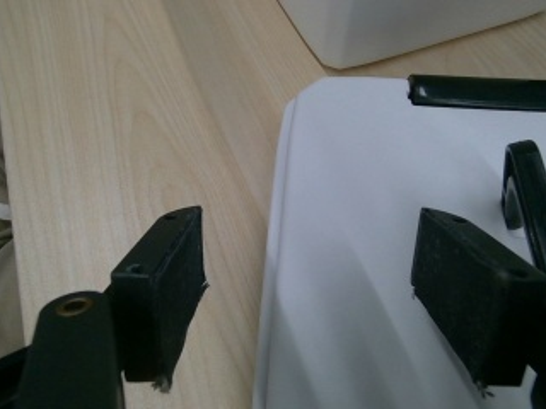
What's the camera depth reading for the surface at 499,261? Approximately 0.071 m.
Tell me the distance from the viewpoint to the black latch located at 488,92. Maybe 0.161 m.
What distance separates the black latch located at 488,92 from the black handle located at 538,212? 0.097 m
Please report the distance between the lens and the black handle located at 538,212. About 0.085 m from the camera.
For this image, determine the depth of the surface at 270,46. I'd estimate 0.218 m.
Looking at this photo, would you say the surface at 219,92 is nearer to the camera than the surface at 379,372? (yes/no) No.
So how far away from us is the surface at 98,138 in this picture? About 0.190 m from the camera.
